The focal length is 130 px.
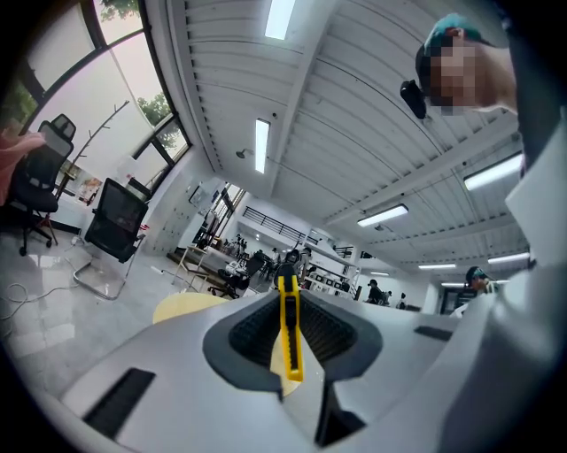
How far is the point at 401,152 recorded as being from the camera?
1.38 metres

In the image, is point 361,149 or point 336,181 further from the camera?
point 336,181

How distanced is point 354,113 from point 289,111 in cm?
84.4

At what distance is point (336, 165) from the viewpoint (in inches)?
87.30

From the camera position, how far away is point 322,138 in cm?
184.0

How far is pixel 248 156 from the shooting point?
9.714 feet

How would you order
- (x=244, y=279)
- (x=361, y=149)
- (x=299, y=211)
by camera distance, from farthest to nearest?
(x=299, y=211)
(x=244, y=279)
(x=361, y=149)

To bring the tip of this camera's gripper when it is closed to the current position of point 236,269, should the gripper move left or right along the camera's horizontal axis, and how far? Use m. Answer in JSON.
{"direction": "left", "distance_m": 0.896}

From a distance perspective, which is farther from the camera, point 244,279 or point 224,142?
point 224,142

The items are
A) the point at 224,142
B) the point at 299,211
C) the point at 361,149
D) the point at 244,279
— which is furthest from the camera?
the point at 299,211

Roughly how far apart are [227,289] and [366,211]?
353.9cm

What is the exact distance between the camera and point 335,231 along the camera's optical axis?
4.32 m

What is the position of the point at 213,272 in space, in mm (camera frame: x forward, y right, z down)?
(2902, -1758, 1137)

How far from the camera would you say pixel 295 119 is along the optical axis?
170.1 centimetres

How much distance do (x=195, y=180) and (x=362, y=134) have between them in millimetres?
3335

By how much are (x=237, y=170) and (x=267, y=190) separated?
1109 mm

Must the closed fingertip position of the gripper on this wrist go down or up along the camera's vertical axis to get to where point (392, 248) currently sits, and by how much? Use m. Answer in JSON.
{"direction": "down", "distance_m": 0.707}

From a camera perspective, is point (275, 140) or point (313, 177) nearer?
point (275, 140)

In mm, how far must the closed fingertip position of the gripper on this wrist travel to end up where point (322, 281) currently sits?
3833

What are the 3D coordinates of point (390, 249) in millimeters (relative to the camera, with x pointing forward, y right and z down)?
(3934, 3619, 804)

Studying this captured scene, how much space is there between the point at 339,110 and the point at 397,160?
1.11 m

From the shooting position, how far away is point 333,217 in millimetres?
3794

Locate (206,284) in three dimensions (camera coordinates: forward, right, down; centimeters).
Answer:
(251.4, -170.7, 126.7)

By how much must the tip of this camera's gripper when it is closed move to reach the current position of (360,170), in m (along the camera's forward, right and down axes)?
(1.944, 1.277, -1.023)

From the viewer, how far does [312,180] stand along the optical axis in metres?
2.85

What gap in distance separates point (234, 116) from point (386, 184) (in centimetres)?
303.7

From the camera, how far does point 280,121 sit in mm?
1828
